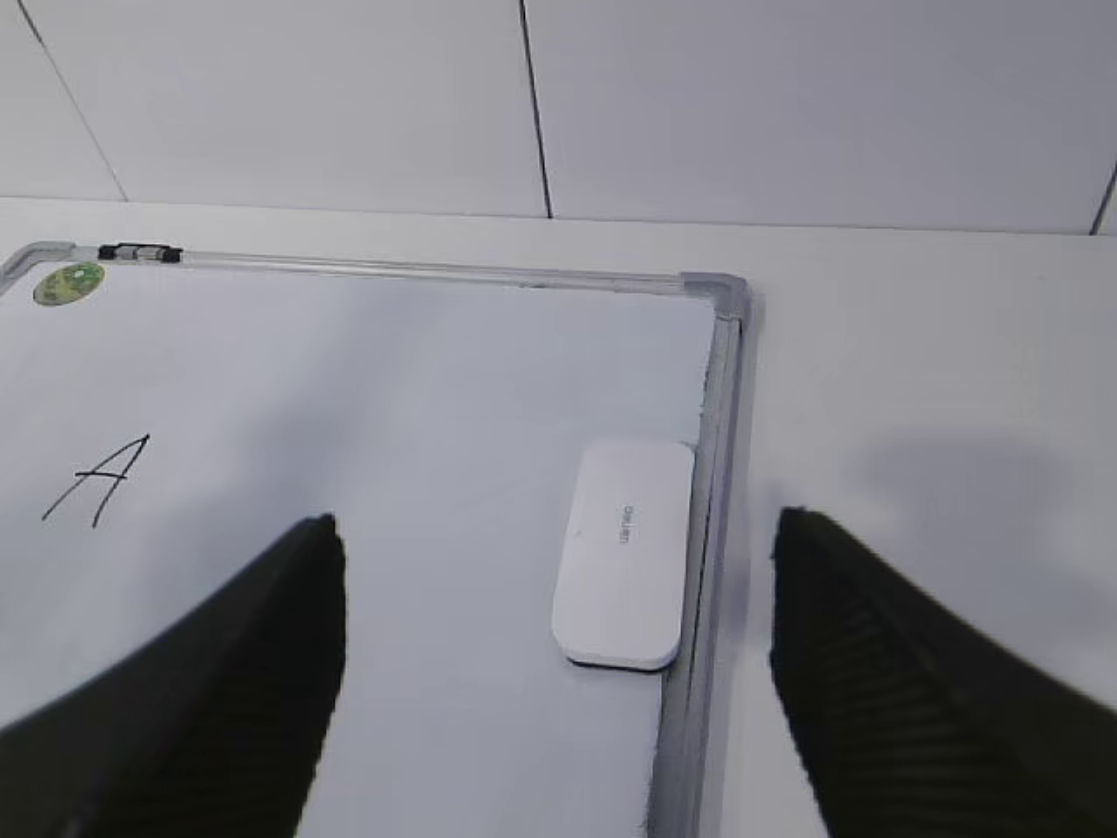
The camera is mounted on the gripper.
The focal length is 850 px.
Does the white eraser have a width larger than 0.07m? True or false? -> false
